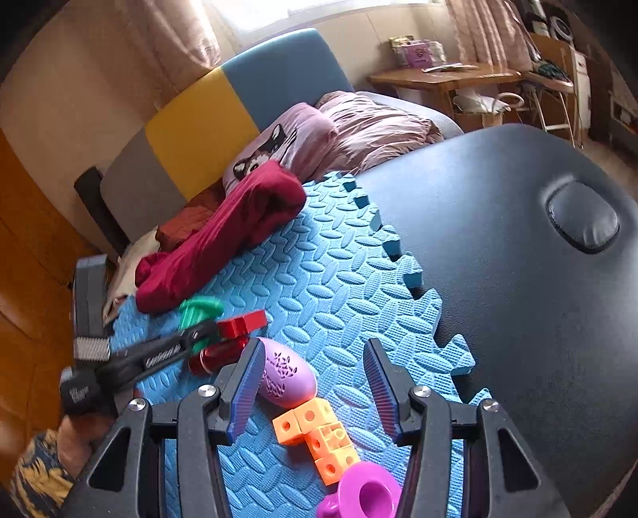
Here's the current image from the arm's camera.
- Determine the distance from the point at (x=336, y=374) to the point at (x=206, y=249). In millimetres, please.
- It comes to 221 mm.
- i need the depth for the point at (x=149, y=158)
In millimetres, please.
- Roughly 697 mm from the viewpoint.
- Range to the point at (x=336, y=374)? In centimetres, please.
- Depth: 17.5 cm.
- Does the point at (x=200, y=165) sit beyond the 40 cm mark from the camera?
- yes
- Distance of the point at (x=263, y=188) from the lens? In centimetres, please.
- Close to 25.3 cm.
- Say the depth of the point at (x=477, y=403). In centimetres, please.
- I'd say 11.8 cm.
